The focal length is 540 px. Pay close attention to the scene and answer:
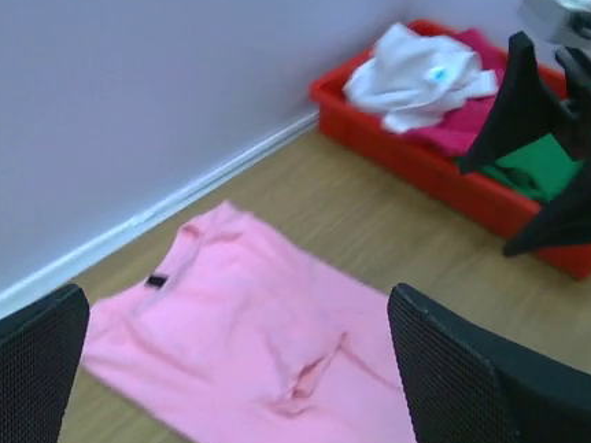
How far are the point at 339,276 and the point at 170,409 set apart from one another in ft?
0.780

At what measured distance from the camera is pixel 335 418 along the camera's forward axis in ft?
1.664

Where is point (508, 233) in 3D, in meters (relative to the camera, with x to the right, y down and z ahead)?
(0.257, 0.015, 0.670)

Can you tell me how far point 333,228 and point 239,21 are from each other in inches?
10.79

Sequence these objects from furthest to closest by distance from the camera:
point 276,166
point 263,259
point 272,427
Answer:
point 276,166 > point 263,259 > point 272,427

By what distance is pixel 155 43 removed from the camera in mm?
564

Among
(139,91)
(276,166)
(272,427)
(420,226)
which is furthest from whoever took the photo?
(276,166)

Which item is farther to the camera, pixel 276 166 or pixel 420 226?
pixel 276 166

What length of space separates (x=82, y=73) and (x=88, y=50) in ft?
0.079

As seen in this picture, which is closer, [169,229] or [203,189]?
[169,229]

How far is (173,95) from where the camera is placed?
622 millimetres

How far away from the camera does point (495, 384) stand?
0.085m

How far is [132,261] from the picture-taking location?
62.5 centimetres

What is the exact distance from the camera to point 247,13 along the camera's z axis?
25.07 inches

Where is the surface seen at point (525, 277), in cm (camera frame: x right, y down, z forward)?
(26.6, 6.5, 63.9)

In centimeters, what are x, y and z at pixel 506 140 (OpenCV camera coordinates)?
(16.8, -6.5, 44.2)

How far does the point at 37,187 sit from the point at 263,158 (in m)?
0.314

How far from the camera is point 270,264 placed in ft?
2.075

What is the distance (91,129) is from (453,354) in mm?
536

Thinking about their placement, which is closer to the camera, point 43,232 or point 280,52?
point 43,232

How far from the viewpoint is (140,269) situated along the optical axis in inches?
24.34

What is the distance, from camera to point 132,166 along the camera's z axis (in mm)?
635

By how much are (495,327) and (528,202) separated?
144 mm
